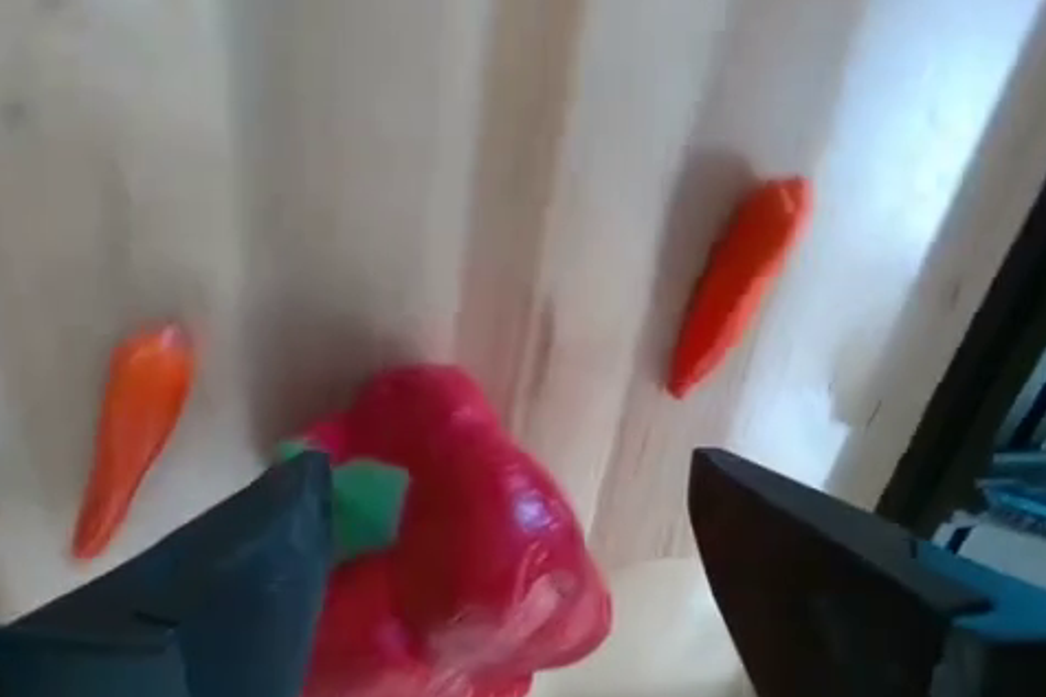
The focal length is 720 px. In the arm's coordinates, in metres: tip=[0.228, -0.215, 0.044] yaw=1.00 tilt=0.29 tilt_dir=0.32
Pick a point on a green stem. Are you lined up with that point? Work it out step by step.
Green stem: pixel (368, 493)
Going straight down, the gripper lands at: (505, 433)
Gap right in the picture ≈ -0.023 m
Gap up in the picture ≈ -0.012 m
Picture right, in the arm's axes = (cos(yaw), sin(yaw)) = (cos(1.00), sin(1.00)) = (0.540, 0.841)
Picture up, in the arm's axes = (-sin(yaw), cos(yaw)) = (-0.841, 0.540)
Move = gap right × picture right + gap up × picture up = -0.023 × (0.540, 0.841) + (-0.012) × (-0.841, 0.540) = (-0.002, -0.026) m
Target = tip + move = (0.228, -0.215) + (-0.002, -0.026) = (0.226, -0.241) m
Length of the move = √((-0.002)² + (-0.026)²) = 0.026 m
Lined up (within 0.02 m)? 0.026 ≥ 0.02, so no
